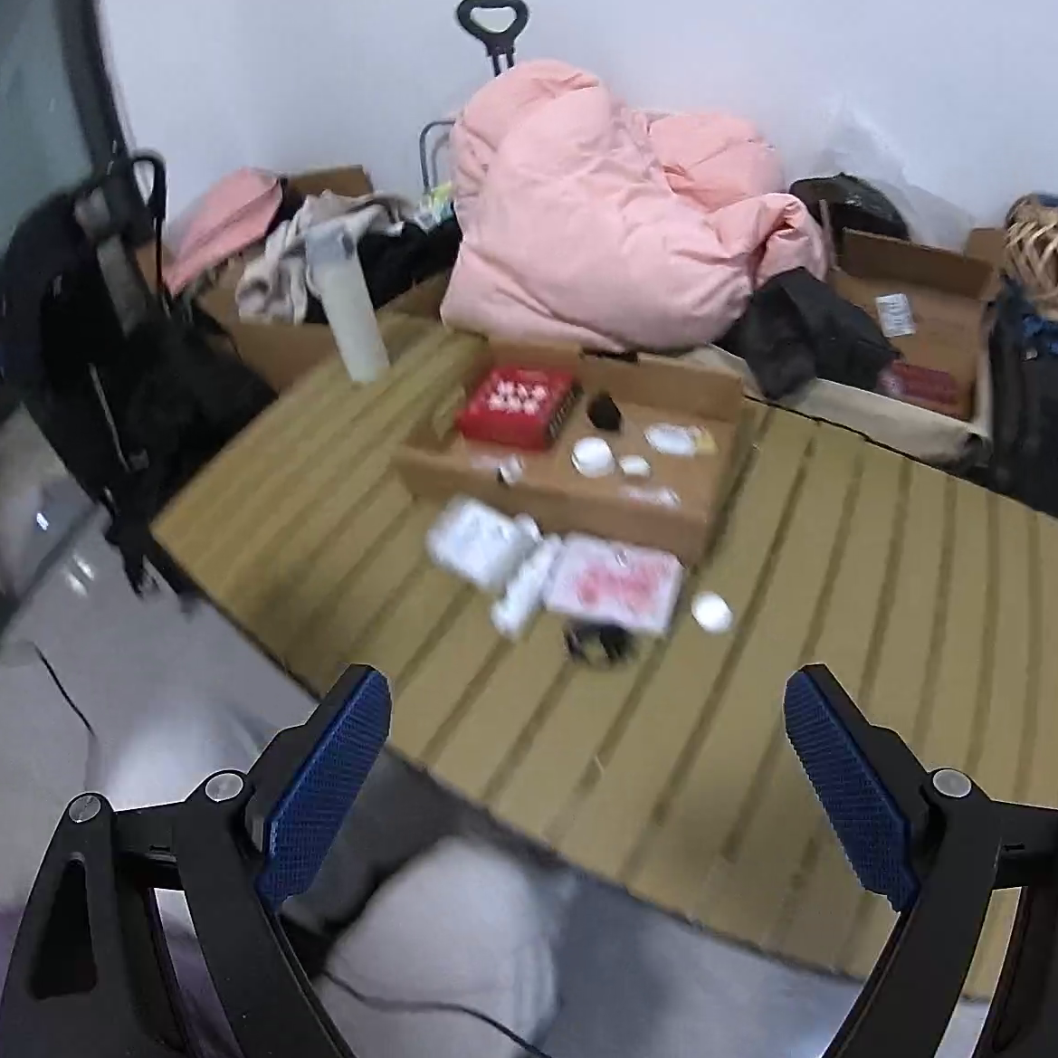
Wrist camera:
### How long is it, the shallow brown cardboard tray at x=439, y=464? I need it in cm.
about 33 centimetres

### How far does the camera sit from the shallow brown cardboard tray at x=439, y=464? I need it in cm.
about 51 centimetres

